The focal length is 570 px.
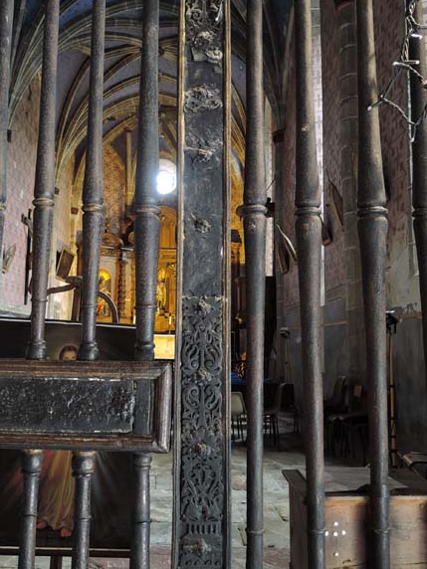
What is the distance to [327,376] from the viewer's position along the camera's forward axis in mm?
9400

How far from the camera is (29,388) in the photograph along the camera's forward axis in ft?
4.46

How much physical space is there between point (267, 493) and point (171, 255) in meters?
21.8

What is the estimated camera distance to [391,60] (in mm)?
6566

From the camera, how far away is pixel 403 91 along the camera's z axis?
6.34 meters

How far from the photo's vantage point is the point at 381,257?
1440mm

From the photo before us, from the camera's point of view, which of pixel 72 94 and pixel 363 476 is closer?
pixel 363 476

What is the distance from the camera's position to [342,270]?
27.9 feet

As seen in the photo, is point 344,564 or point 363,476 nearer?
point 344,564

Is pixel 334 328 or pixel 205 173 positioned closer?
pixel 205 173

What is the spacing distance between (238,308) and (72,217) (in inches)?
308

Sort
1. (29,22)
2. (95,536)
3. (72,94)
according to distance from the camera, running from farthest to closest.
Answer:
(72,94), (29,22), (95,536)

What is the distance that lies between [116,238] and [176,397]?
25113mm

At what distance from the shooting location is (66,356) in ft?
7.99

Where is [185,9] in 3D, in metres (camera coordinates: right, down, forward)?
(-0.07, -0.73, 1.49)

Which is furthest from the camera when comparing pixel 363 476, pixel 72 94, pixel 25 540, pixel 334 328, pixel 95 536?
pixel 72 94

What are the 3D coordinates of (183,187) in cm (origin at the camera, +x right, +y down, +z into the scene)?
(-8, -24, 143)

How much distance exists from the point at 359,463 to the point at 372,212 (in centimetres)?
585

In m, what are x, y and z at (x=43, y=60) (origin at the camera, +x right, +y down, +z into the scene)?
(-0.46, -0.61, 1.52)

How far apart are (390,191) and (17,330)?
5.39 metres

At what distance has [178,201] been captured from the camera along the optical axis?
55.8 inches

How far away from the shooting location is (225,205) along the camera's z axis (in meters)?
1.43

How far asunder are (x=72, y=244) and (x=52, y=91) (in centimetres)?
2017
